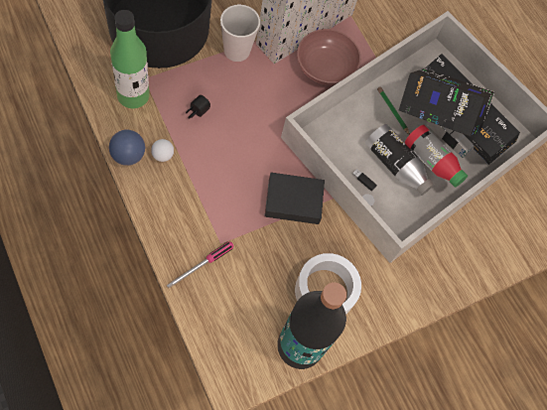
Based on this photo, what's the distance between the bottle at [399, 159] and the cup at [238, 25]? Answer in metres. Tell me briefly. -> As the crow flies, the bottle at [399, 159] to the cup at [238, 25] is 0.39 m.
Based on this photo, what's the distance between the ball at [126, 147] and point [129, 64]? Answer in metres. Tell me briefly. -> As the crow flies, the ball at [126, 147] to point [129, 64] is 0.14 m.
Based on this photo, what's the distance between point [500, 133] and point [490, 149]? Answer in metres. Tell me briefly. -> As the crow flies, point [500, 133] to point [490, 149] is 0.03 m.
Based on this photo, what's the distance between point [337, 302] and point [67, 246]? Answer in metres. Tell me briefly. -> As the crow flies, point [337, 302] to point [67, 246] is 1.17 m.
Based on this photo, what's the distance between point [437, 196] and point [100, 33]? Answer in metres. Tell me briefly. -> As the crow flies, point [437, 196] to point [100, 33] is 0.70 m.
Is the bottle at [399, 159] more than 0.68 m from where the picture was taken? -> yes
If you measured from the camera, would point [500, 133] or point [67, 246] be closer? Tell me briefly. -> Of the two, point [500, 133] and point [67, 246], the one nearest the camera is point [500, 133].
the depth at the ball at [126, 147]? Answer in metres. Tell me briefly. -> The ball at [126, 147] lies at roughly 1.26 m from the camera.
